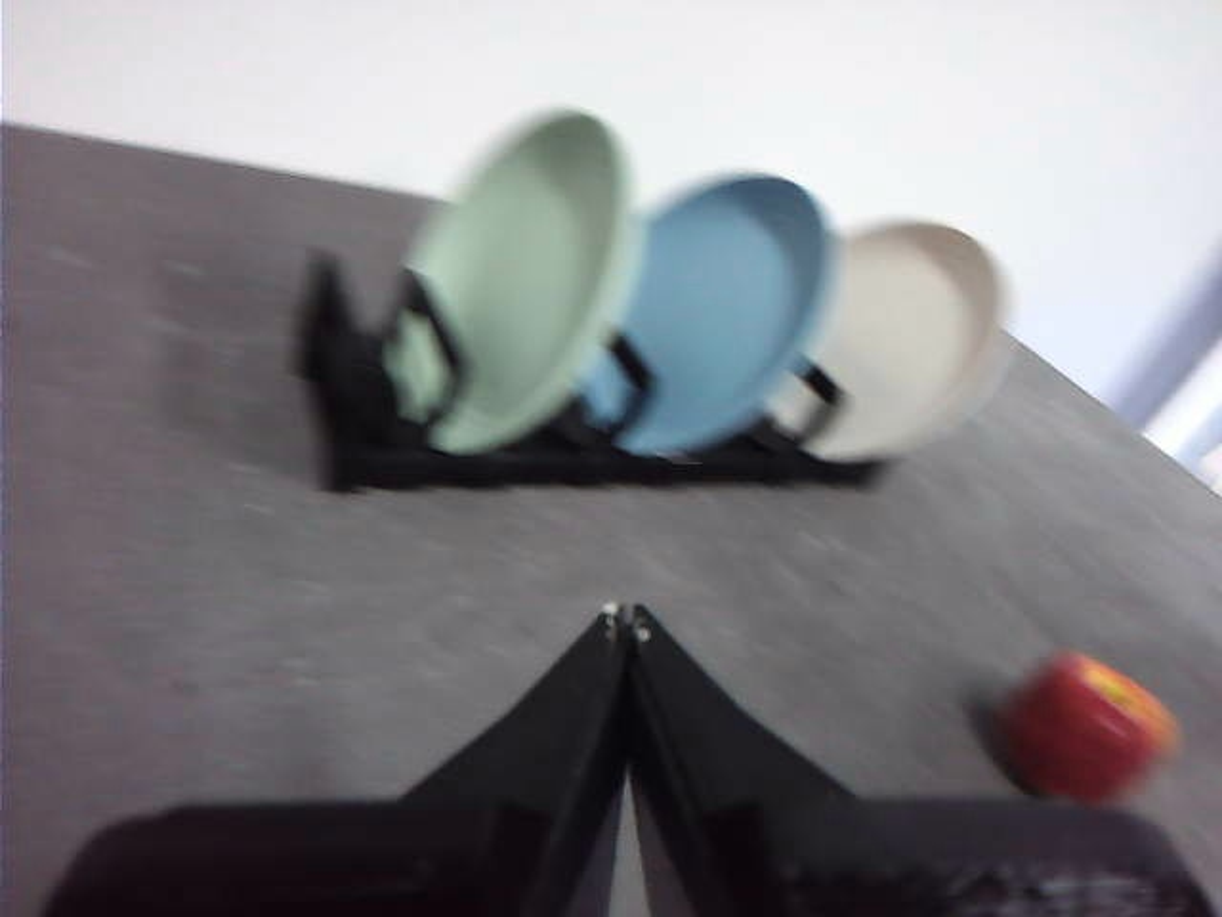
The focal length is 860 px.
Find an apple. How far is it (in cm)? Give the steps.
Pixel: (1085, 723)
Edge pixels: (1026, 782), (1136, 682)
Span in pixels = √((1136 - 1026)² + (782 - 682)²) = 149 px
True span ≈ 7.5 cm
Distance from the camera = focal length × true span / span in pixels = 860 × 7.5 / 149 = 43.3 cm
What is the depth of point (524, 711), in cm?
9.6
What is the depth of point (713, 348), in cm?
54.6
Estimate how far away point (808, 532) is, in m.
0.567
